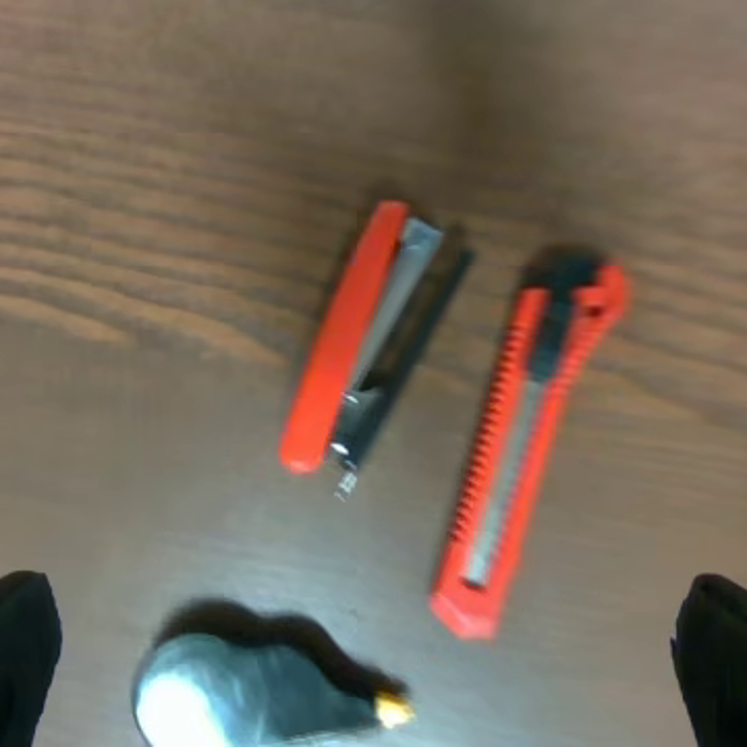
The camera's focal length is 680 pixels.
Does the red utility knife at (571,301) lie left or right of the jaws?

It's right for the red utility knife at (571,301).

how far till the fingertips are even with the red utility knife at (571,301)
Use cm.

About 16.7 cm along the axis.

